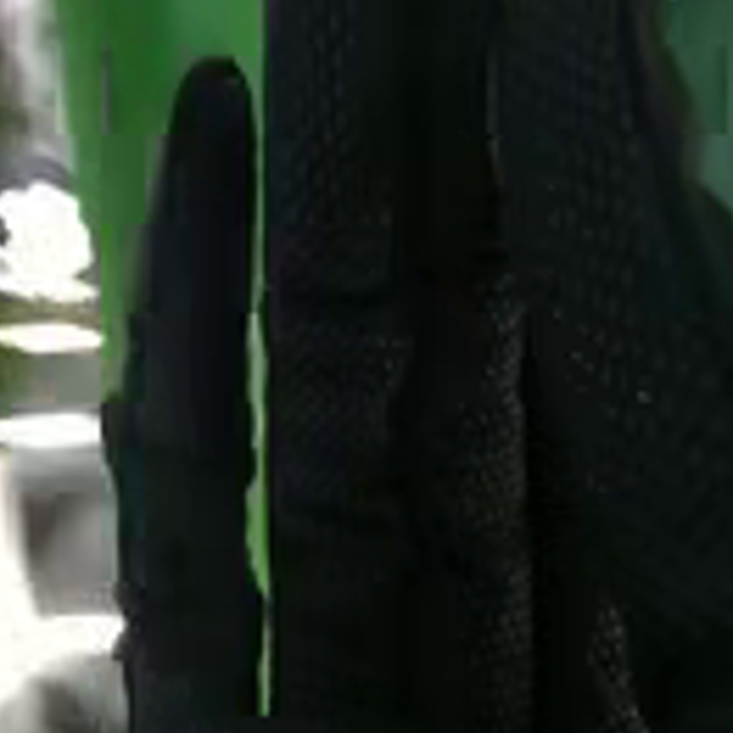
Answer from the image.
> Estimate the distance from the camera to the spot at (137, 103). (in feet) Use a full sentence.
In this image, the depth of the spot at (137, 103) is roughly 4.0 ft.
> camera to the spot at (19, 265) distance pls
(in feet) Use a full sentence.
In this image, the depth of the spot at (19, 265) is roughly 8.2 ft.
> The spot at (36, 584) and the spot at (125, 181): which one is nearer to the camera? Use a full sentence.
Comparing the spot at (36, 584) and the spot at (125, 181), the smaller distance from the camera belongs to the spot at (125, 181).
